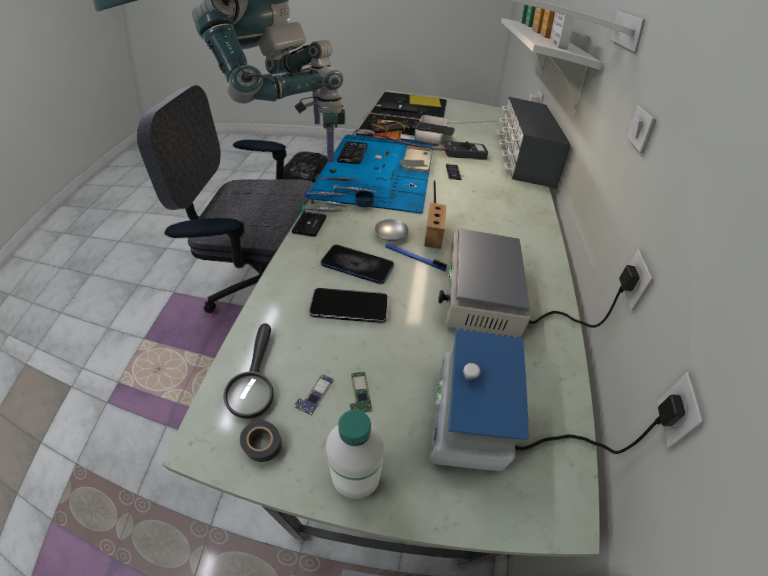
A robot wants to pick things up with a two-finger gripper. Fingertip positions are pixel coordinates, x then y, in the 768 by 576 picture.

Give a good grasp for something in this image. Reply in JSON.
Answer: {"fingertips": [[423, 223], [447, 227]]}

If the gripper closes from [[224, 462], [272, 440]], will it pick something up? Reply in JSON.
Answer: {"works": false, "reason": "finger_hits_object"}

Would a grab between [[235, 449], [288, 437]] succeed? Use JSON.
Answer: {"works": true}

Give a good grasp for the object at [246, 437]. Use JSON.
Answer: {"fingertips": [[238, 454], [285, 430]]}

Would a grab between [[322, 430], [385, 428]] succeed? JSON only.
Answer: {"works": true}

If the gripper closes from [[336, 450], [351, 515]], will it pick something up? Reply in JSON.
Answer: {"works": false, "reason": "finger_hits_object"}

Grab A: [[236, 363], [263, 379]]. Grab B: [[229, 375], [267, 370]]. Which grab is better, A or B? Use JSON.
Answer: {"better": "B", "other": "finger_hits_object"}

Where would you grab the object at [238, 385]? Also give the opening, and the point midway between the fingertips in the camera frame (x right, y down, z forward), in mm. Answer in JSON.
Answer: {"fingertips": [[232, 373], [267, 369]], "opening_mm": 62, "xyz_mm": [-229, 142, 631]}

